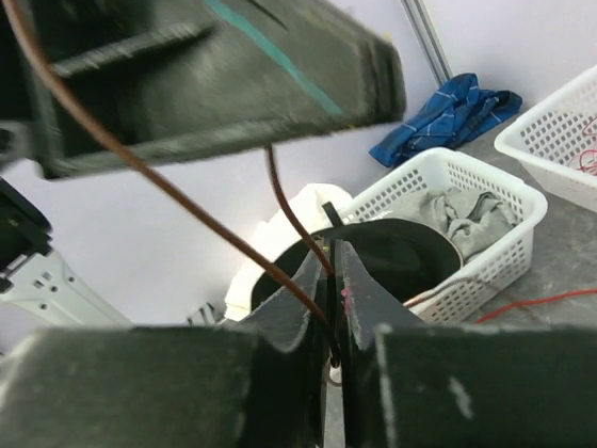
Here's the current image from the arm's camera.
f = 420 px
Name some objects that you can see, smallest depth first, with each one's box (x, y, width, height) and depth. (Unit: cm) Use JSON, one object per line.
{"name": "gray cloth", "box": [382, 189, 134, 73], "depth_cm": 54.8}
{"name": "white plastic basket", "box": [339, 148, 208, 175], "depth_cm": 65.8}
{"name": "white cloth", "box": [225, 183, 127, 137], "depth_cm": 78.5}
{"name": "blue plaid cloth", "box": [370, 74, 152, 93], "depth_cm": 82.1}

